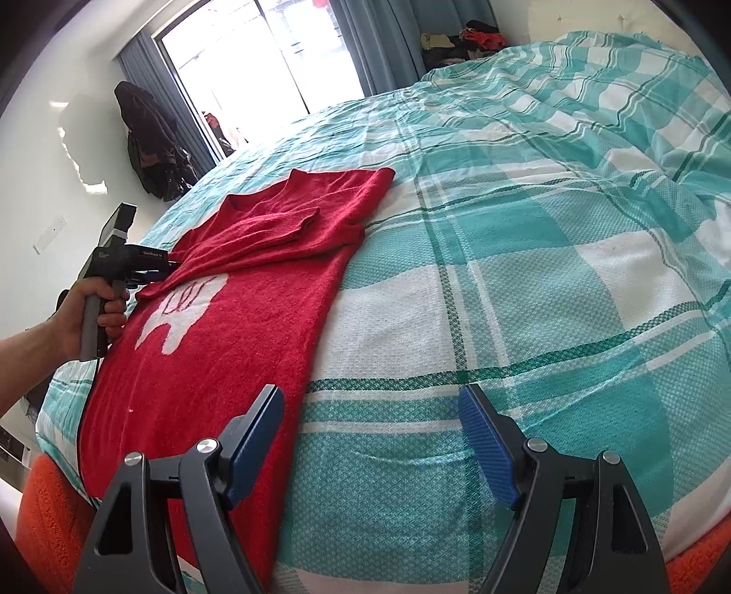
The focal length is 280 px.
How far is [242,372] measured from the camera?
0.506 feet

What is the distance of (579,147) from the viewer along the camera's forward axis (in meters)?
0.25

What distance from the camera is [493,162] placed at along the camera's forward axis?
0.27m

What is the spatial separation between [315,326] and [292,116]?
9.660ft

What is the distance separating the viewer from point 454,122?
41.9cm

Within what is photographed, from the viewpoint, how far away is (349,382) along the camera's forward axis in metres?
0.14

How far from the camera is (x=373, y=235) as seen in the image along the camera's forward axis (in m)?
0.23

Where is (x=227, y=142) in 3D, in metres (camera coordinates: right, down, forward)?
(-1.585, -1.911, 2.395)

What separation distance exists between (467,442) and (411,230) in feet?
0.55

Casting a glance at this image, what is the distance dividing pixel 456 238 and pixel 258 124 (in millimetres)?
3265

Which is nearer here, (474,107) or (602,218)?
(602,218)

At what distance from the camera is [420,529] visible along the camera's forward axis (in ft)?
0.28

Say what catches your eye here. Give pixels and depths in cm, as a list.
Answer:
- teal plaid bedspread (526, 283): 14.5 cm
- white tooth design (183, 311): 23.1 cm
- fuzzy red knit sweater (256, 293): 21.4 cm

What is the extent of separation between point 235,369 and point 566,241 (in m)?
0.23

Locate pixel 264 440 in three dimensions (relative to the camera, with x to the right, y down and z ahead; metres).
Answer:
(-0.038, 0.046, 0.090)

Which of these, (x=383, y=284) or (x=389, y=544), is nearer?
(x=389, y=544)

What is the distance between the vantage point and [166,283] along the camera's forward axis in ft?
0.98

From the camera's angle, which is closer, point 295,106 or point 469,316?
point 469,316
